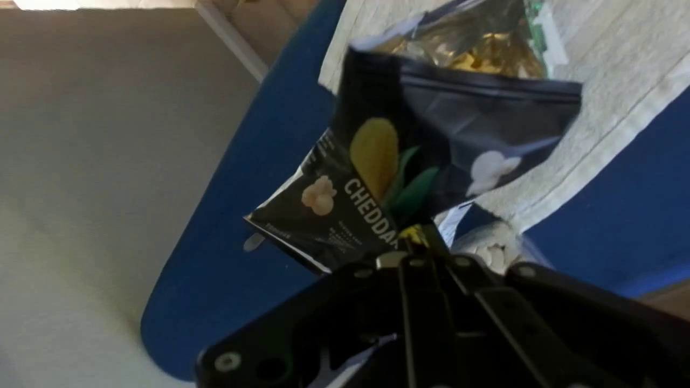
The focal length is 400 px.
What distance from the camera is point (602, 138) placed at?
0.929 ft

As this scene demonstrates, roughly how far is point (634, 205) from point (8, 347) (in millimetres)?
713

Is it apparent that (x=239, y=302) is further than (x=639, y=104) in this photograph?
Yes

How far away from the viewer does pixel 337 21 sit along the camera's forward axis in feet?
1.046

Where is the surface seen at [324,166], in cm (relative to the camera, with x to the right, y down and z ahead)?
(-0.9, -1.2, 15.4)

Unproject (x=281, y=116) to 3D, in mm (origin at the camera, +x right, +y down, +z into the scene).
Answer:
(-63, -77, 374)

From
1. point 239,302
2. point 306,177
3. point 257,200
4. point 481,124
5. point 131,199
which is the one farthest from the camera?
point 131,199

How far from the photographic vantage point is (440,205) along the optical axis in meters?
0.141

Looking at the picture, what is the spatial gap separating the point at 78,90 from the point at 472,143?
86.7 centimetres

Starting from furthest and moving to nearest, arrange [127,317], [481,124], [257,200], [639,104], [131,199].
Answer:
[131,199] > [127,317] > [257,200] > [639,104] > [481,124]

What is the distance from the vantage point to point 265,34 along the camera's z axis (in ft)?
4.070

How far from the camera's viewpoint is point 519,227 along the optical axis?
1.084ft

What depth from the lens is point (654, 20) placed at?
24.8cm

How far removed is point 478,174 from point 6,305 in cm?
66.1

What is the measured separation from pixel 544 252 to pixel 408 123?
0.850ft

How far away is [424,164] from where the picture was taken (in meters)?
0.137

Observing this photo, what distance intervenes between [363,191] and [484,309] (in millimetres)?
67

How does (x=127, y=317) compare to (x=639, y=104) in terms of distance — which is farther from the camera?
(x=127, y=317)

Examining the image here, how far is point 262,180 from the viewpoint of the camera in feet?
1.358

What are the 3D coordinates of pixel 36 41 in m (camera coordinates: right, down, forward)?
(-0.602, -0.302, 0.767)

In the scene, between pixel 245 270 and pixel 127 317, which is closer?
pixel 245 270

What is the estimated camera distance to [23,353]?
20.47 inches

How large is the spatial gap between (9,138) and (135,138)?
194 mm
